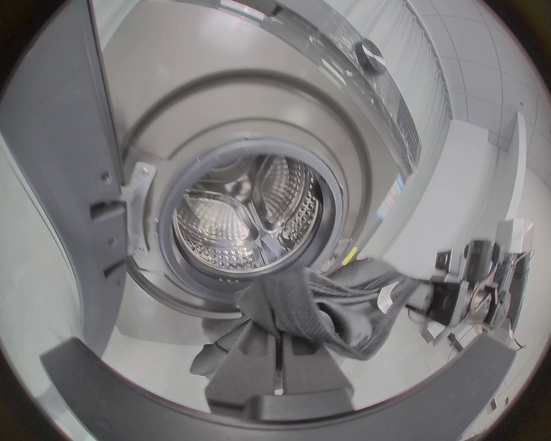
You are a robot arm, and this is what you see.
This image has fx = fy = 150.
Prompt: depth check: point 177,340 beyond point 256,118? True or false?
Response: True.

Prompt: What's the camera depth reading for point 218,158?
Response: The camera is 6.2 in from point 218,158.

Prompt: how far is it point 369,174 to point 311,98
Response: Roughly 7.0 in.

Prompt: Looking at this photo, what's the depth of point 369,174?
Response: 9.8 in or so.

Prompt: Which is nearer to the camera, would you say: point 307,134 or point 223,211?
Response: Closer: point 307,134

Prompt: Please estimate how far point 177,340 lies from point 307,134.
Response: About 24.4 in.

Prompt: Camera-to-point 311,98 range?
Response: I'd estimate 6.1 in.

